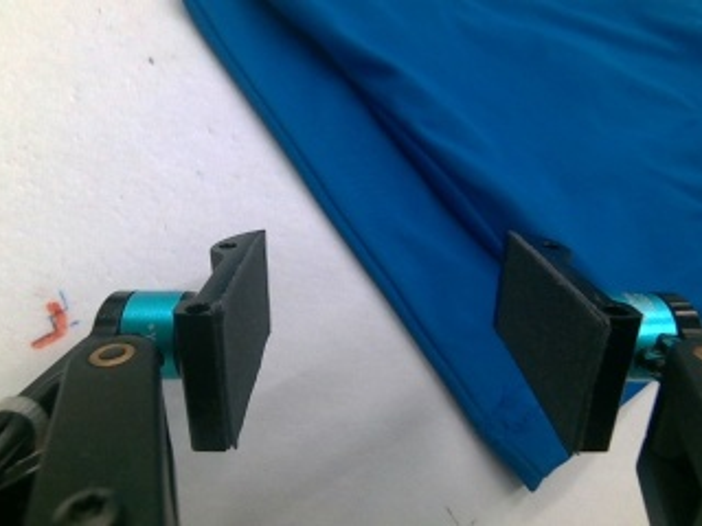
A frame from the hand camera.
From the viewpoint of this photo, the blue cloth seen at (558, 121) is 7.6 in away.
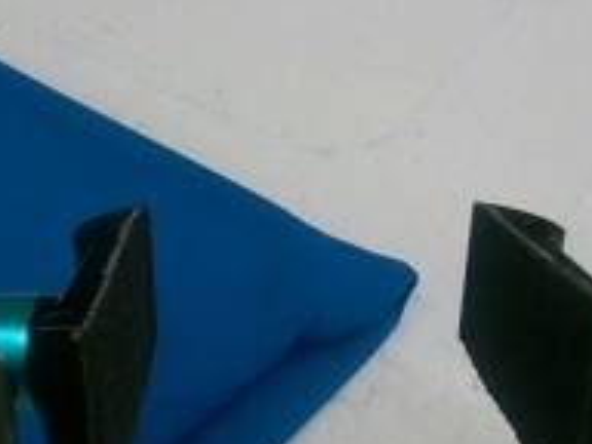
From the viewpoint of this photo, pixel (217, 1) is 13.5 in away.
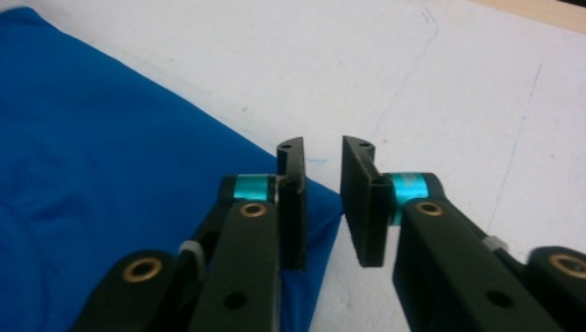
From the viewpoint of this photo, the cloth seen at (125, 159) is 6.5 in away.
